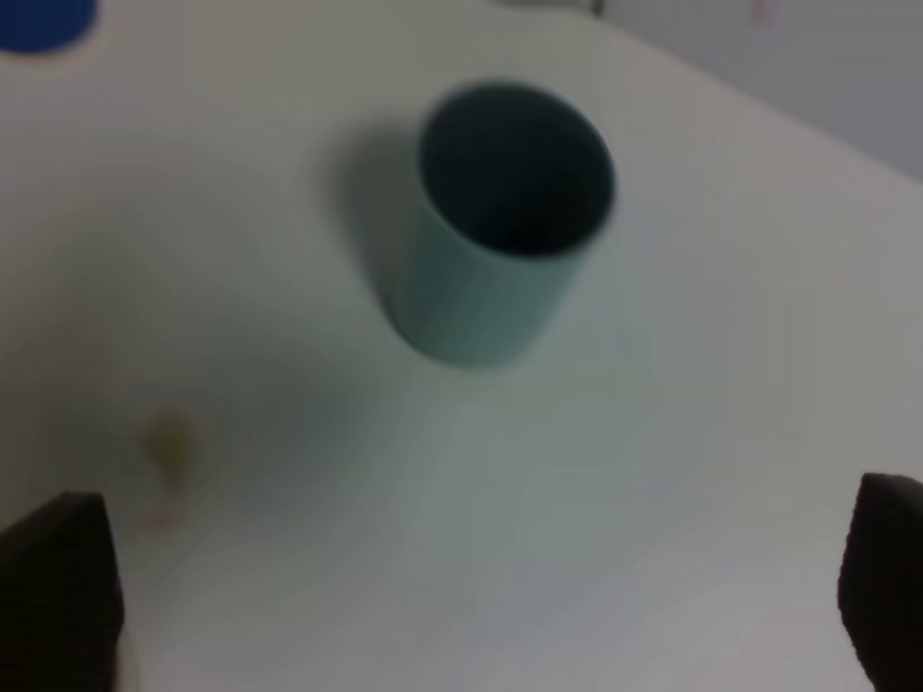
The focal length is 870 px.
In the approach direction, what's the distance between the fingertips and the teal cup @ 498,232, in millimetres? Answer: 238
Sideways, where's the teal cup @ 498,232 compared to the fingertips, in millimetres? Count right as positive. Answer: 12
